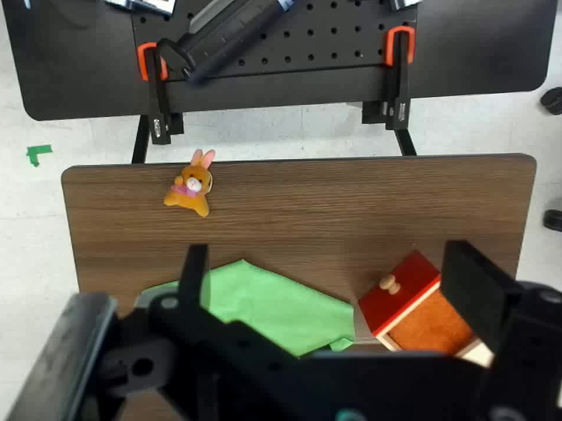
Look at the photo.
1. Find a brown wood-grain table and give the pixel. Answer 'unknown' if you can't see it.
(320, 205)
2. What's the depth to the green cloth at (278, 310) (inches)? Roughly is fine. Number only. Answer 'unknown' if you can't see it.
25
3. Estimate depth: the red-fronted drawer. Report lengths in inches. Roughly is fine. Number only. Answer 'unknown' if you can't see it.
23
